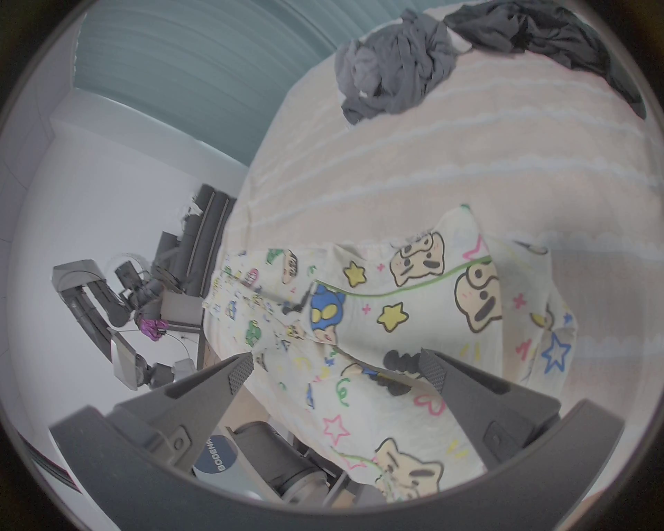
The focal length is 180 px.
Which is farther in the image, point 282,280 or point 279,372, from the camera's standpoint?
point 282,280

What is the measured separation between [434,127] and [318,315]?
0.254 metres

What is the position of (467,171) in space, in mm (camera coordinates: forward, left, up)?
(135, -132, 92)

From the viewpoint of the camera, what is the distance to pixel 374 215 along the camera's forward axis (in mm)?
197

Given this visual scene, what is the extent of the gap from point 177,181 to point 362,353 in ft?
7.609

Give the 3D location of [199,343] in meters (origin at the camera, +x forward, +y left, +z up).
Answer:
(1.754, 1.599, -0.937)

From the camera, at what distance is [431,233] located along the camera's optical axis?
12.2cm

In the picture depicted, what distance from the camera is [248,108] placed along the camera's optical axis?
48.78 inches

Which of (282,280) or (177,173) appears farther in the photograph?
(177,173)

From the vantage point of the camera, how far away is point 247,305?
302mm

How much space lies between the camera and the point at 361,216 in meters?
0.210

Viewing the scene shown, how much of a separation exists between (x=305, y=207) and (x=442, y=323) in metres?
0.264

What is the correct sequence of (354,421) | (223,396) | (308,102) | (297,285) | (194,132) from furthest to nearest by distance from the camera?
1. (194,132)
2. (308,102)
3. (297,285)
4. (354,421)
5. (223,396)

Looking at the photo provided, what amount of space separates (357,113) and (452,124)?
0.173 meters

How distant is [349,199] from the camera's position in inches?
9.04

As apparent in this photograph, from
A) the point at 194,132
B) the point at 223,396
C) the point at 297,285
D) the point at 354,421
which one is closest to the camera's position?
the point at 223,396

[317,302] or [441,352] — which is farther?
[317,302]

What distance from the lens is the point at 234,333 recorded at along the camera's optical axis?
1.030ft

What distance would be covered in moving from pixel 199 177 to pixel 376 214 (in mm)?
2241

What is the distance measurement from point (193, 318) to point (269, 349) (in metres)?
2.257

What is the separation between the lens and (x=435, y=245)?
0.115m

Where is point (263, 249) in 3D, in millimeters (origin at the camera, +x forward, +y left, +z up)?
(333, 131, 30)

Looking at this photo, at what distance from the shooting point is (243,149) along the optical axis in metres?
1.777
